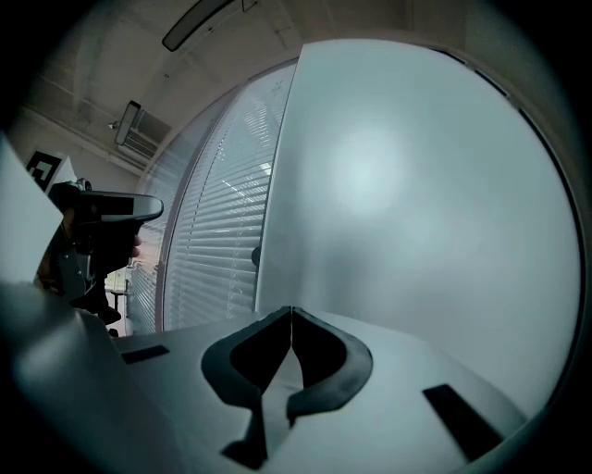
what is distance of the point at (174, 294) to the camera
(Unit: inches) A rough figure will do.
Around 13 in.
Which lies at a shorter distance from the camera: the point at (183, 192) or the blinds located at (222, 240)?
The blinds located at (222, 240).
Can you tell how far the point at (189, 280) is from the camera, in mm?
Around 318 mm.
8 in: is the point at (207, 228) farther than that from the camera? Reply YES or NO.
YES.
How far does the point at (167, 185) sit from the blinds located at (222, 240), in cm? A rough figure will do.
Around 62 cm.
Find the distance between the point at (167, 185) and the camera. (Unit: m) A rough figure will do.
Around 0.55 m.
